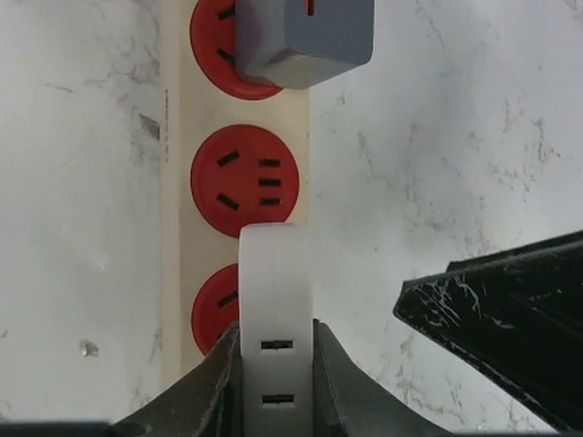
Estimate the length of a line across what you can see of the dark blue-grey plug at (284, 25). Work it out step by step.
True size ≈ 4.1 cm
Opposite edges: (236, 25), (372, 25)
Size in the image = 372 - 236 = 136 px
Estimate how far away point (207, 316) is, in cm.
16.0
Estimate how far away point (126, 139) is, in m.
0.175
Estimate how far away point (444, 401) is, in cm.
26.4
